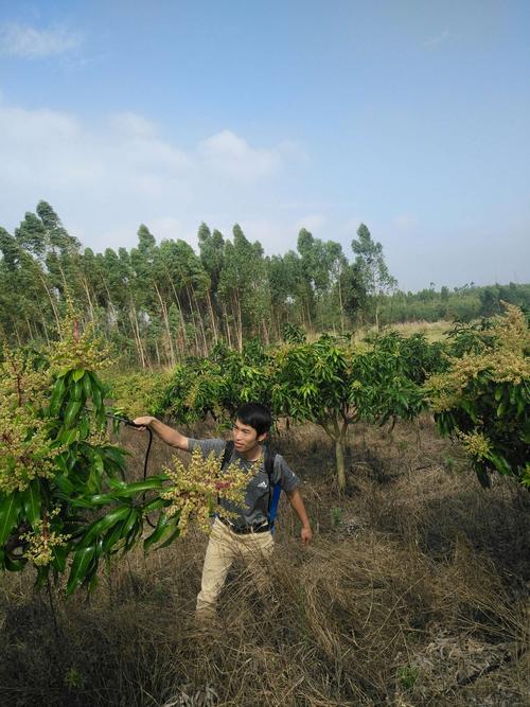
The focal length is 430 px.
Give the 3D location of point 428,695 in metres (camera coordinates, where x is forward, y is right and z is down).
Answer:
(2.35, 0.90, 1.88)

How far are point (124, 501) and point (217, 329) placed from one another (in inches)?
1575

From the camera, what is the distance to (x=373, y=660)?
2.52 meters

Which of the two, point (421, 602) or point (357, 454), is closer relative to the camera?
point (421, 602)

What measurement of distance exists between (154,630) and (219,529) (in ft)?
2.39

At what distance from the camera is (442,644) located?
270 centimetres

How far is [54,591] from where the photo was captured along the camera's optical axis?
12.2ft

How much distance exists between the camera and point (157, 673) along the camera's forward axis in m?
2.53

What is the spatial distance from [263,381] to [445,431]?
4.13 meters

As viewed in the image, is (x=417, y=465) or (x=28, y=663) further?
(x=417, y=465)

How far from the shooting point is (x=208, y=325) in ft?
136

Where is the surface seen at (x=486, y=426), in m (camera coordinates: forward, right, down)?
(3.04, 1.57, 0.52)

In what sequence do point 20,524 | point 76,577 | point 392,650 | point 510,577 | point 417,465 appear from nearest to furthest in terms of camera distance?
point 76,577
point 20,524
point 392,650
point 510,577
point 417,465

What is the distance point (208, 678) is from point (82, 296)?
110 feet

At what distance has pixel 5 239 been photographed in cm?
2694

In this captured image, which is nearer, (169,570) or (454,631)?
(454,631)

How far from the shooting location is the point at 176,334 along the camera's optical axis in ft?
123

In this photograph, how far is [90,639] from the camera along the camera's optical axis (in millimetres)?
2855

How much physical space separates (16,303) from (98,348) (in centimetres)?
3213

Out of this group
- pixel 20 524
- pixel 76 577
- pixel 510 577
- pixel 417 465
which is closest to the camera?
pixel 76 577

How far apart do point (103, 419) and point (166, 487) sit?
0.44 m

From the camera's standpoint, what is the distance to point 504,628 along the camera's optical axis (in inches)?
105

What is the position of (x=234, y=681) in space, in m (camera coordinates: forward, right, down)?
(2.42, -0.17, 1.85)
